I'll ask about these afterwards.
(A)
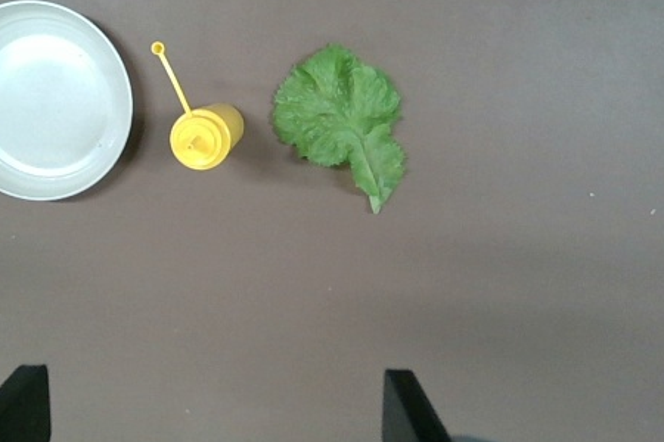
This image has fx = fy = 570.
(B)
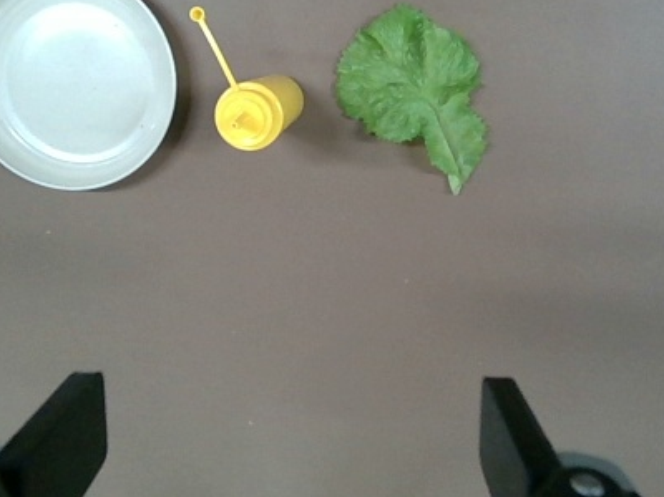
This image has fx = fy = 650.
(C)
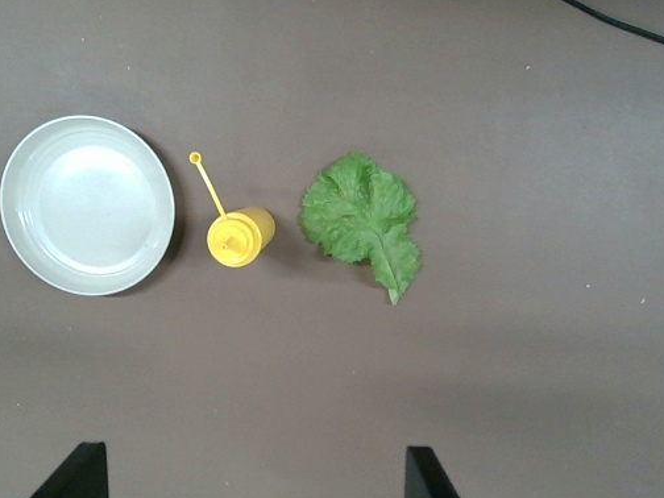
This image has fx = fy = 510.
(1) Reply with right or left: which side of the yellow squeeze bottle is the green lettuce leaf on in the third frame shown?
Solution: right
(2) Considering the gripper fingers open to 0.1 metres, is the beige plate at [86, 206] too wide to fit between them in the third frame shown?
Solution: yes
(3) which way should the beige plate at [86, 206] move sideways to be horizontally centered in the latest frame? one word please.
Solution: right
